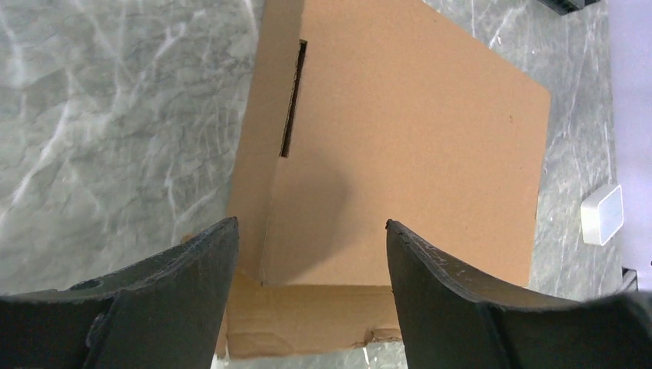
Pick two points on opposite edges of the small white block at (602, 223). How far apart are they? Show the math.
Physical span ≈ 9.0 cm
Edge pixels: (600, 187), (604, 244)
Apparent span = √((604 − 600)² + (244 − 187)²) = 57 px
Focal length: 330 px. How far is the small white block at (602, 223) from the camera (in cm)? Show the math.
Depth = focal length × physical span ÷ apparent span = 330 × 9.0 ÷ 57 = 52.1 cm
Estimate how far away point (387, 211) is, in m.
0.20
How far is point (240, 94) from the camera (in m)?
0.21
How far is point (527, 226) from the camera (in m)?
0.29
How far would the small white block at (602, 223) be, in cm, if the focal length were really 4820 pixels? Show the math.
Depth = focal length × physical span ÷ apparent span = 4820 × 9.0 ÷ 57 = 761.1 cm
